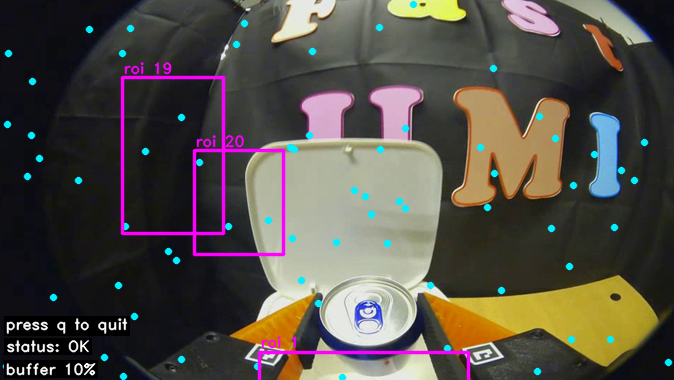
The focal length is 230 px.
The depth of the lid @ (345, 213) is 205 mm.
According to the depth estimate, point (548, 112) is 306 mm from the camera.
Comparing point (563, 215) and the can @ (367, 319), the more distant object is point (563, 215).
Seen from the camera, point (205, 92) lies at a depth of 640 mm.
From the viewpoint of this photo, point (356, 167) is 195 mm away.
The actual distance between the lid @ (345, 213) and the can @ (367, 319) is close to 115 mm.
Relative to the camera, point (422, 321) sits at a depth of 103 mm.
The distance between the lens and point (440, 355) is 62 mm.
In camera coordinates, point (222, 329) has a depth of 698 mm.
